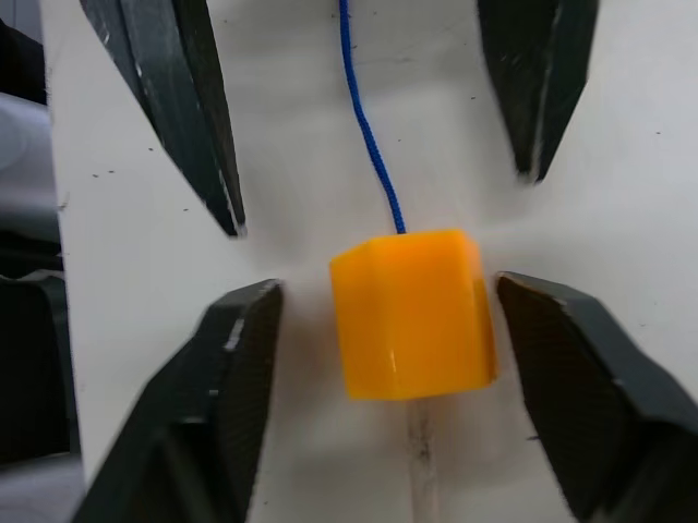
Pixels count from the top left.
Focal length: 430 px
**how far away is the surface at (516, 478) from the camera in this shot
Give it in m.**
~0.092m

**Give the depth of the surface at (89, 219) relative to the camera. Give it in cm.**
~11.0cm

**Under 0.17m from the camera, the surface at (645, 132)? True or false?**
True

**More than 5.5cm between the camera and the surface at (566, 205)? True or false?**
True

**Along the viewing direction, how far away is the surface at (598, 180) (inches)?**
~4.4in

